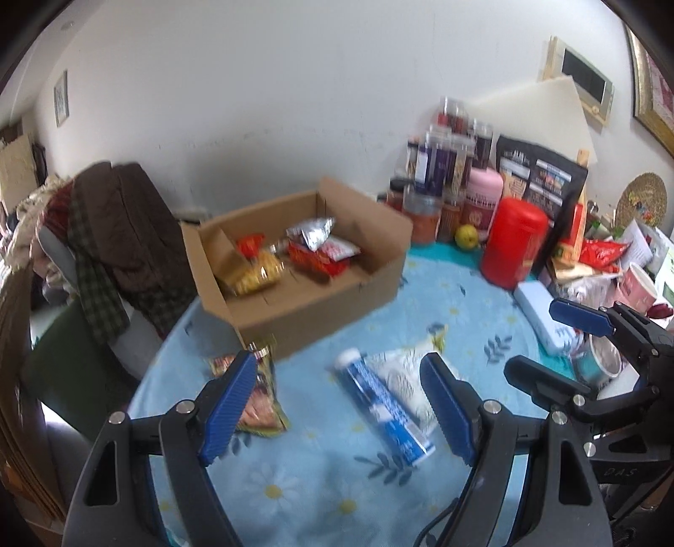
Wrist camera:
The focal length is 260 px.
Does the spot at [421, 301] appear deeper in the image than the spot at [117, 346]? No
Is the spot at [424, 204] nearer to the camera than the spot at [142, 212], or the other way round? spot at [424, 204]
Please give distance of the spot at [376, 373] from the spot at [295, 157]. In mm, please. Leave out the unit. 620
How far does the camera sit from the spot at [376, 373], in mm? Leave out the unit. 258
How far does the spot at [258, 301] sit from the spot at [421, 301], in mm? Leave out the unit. 244
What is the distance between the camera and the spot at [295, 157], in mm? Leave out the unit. 654
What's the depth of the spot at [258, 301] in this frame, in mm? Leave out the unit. 369
